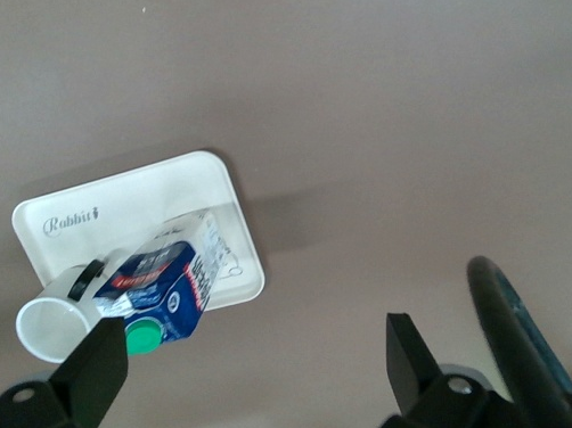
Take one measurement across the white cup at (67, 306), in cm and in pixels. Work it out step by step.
Physical size ≈ 13.1 cm
Edges: (29, 349), (102, 268)
Apparent size = √((102 − 29)² + (349 − 268)²) = 109 px
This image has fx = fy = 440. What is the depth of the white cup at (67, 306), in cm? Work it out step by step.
Depth = focal length × physical size ÷ apparent size = 440 × 13.1 ÷ 109 = 52.9 cm
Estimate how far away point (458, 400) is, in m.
0.098
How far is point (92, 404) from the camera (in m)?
0.123
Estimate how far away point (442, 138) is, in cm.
53.5
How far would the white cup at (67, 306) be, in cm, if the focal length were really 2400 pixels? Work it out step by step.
Depth = focal length × physical size ÷ apparent size = 2400 × 13.1 ÷ 109 = 288.4 cm
